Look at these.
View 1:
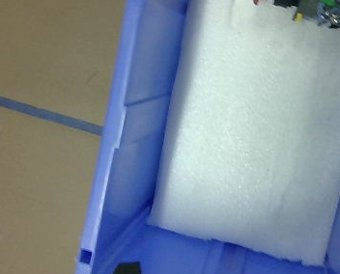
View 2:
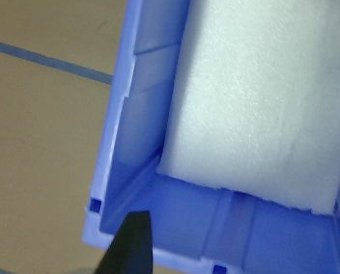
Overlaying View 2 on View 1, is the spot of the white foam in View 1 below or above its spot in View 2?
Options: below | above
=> below
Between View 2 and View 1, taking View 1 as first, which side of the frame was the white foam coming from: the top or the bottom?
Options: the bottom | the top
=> the bottom
